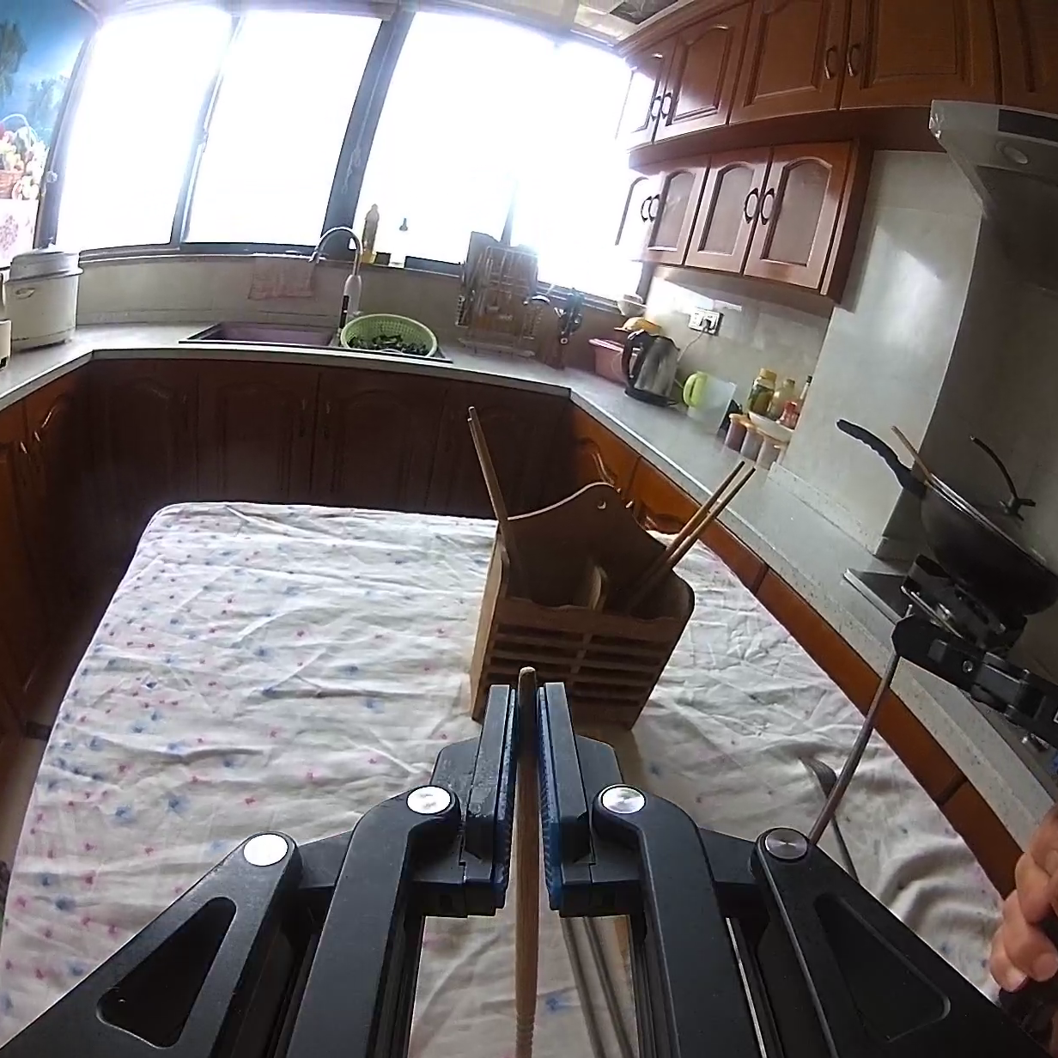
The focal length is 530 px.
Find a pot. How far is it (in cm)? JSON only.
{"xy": [968, 540], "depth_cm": 56.6}
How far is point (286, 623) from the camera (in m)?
0.443
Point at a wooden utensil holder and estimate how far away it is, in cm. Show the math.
Location: (611, 660)
Edges: (578, 719), (589, 485)
Span in the image = sqrt((589 - 578)**2 + (719 - 485)**2) = 234 px
Actual span ~ 18.8 cm
Depth = focal length * actual span / span in the image = 530 * 18.8 / 234 = 42.6 cm
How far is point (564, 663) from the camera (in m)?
0.387
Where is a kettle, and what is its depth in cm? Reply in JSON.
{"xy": [648, 358], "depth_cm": 156.7}
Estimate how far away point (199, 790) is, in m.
0.278
